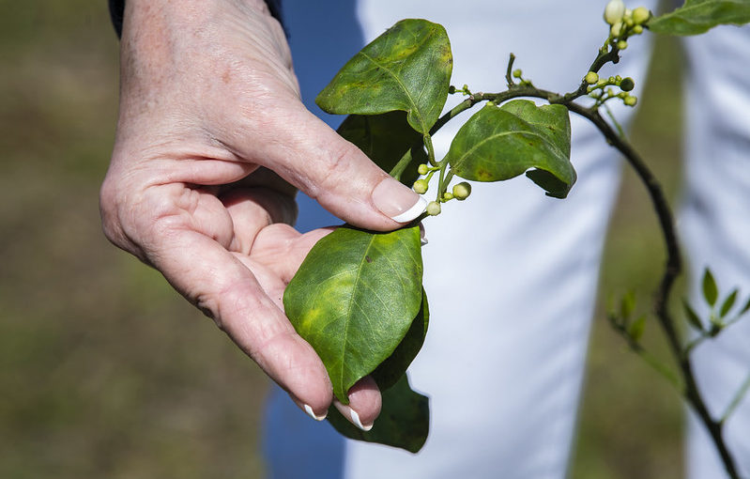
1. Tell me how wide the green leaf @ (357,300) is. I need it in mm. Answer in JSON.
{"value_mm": 42}
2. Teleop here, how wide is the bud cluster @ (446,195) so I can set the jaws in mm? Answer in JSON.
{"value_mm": 16}
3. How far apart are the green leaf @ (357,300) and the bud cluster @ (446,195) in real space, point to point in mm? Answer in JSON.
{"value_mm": 46}
